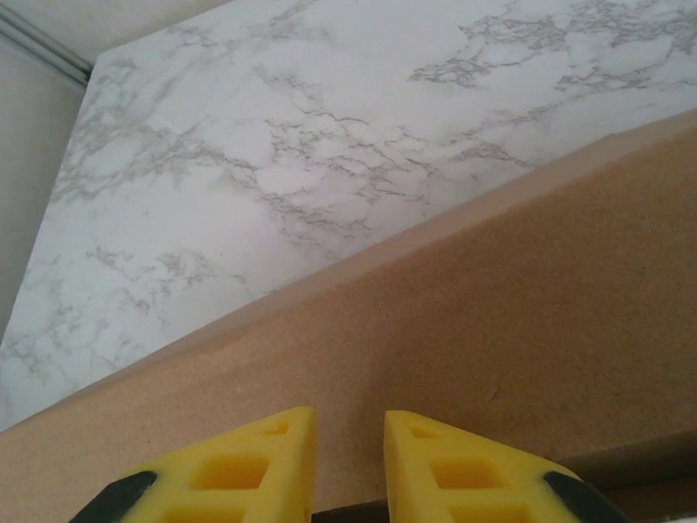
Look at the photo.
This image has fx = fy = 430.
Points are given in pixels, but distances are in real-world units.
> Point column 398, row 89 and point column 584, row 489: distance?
35.0 centimetres
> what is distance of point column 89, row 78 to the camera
66.2 centimetres
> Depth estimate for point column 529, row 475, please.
6.2 centimetres
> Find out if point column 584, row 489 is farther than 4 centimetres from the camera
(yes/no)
yes
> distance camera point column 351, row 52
39.9 centimetres
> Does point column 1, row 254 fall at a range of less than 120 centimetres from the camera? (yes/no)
yes
